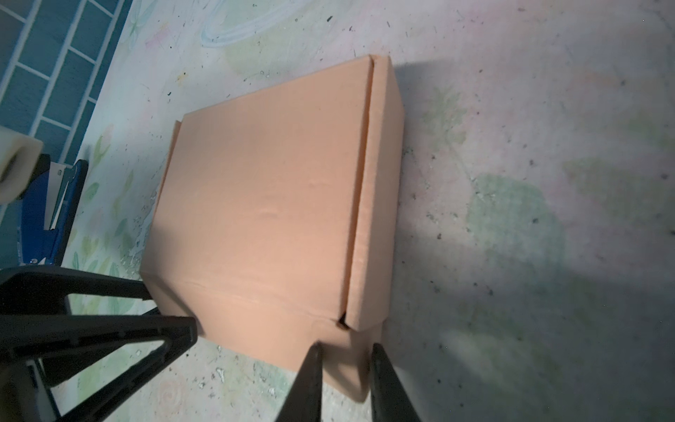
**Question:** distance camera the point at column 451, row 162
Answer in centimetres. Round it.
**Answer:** The point at column 451, row 162 is at a depth of 12cm.

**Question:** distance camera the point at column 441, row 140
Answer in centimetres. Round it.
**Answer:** The point at column 441, row 140 is at a depth of 12cm.

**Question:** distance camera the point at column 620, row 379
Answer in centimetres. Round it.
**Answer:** The point at column 620, row 379 is at a depth of 8cm.

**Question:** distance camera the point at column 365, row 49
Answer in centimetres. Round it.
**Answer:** The point at column 365, row 49 is at a depth of 16cm.

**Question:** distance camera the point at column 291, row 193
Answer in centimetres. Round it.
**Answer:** The point at column 291, row 193 is at a depth of 11cm.

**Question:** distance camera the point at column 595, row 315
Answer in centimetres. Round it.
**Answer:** The point at column 595, row 315 is at a depth of 9cm.

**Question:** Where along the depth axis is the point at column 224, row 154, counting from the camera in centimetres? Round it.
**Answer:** The depth at the point at column 224, row 154 is 14cm.

